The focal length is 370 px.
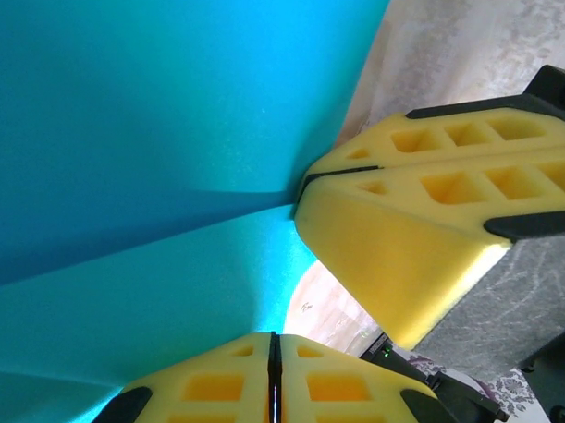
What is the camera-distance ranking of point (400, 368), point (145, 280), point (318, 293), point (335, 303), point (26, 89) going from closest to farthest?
point (26, 89)
point (145, 280)
point (318, 293)
point (335, 303)
point (400, 368)

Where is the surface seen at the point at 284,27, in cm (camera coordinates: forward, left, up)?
(6.3, 0.0, 3.2)

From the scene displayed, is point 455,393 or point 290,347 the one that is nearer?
point 290,347

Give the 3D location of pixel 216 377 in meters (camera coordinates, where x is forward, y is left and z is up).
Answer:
(0.071, 0.013, -0.033)

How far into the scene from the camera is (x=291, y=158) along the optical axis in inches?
3.27

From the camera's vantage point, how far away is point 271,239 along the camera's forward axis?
3.59 inches

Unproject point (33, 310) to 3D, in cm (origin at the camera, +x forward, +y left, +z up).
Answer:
(5.0, 3.5, -1.4)

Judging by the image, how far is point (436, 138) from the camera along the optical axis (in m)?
0.089

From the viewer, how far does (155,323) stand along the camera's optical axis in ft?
0.226

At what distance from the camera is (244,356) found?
0.077m

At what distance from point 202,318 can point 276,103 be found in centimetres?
4.9

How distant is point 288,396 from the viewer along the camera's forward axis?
6.1cm

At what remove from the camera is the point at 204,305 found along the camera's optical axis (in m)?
0.079

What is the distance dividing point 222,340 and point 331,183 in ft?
0.161

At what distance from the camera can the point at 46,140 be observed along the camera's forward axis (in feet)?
0.140

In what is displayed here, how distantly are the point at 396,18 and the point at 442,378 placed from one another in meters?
0.433

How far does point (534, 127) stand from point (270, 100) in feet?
0.219

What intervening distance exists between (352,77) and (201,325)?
0.068 m

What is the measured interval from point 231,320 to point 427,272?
0.160 feet

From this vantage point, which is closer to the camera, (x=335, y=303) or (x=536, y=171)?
(x=536, y=171)

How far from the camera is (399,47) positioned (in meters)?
0.100

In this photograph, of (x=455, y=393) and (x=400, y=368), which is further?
(x=400, y=368)

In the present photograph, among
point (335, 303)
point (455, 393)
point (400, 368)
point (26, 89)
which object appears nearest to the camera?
point (26, 89)
